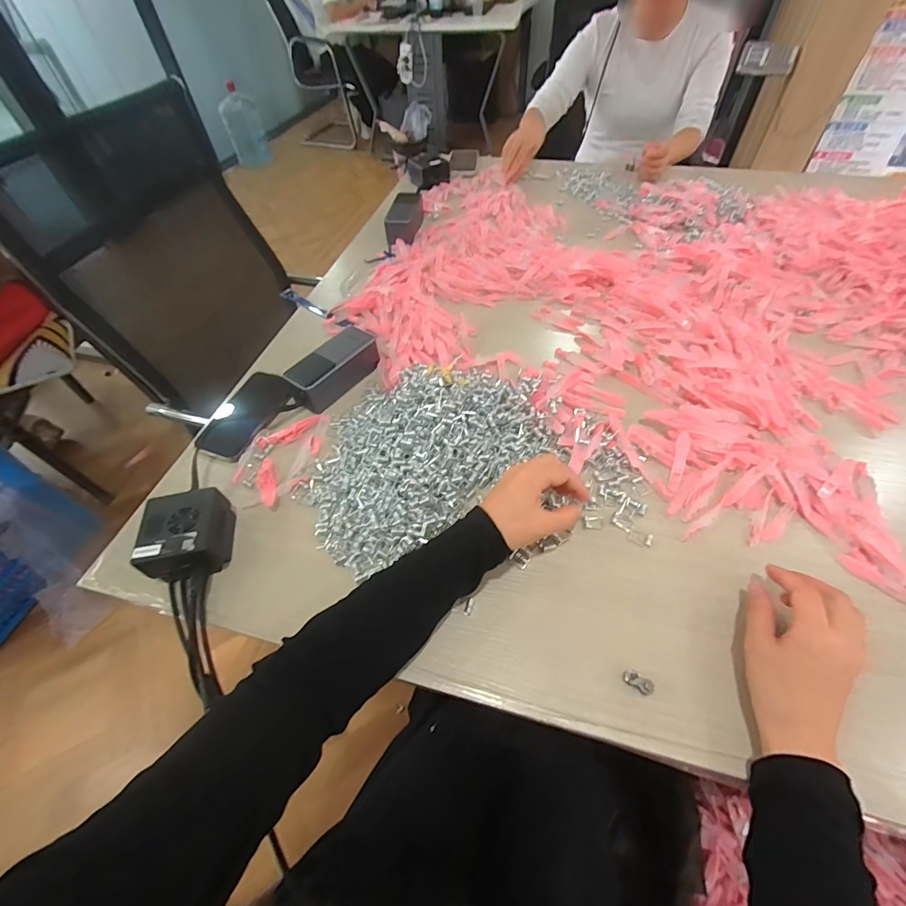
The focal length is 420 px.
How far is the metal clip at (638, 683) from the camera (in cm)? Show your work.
Edge pixels: (623, 672), (653, 692)
True size ~ 3.1 cm
Apparent size = sqrt((653 - 623)**2 + (692 - 672)**2) = 36 px
Depth = focal length * true size / apparent size = 420 * 3.1 / 36 = 36.2 cm
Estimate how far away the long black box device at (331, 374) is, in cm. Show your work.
Edge pixels: (294, 398), (374, 337)
True size ~ 13.8 cm
Apparent size = sqrt((374 - 294)**2 + (398 - 337)**2) = 101 px
Depth = focal length * true size / apparent size = 420 * 13.8 / 101 = 57.4 cm
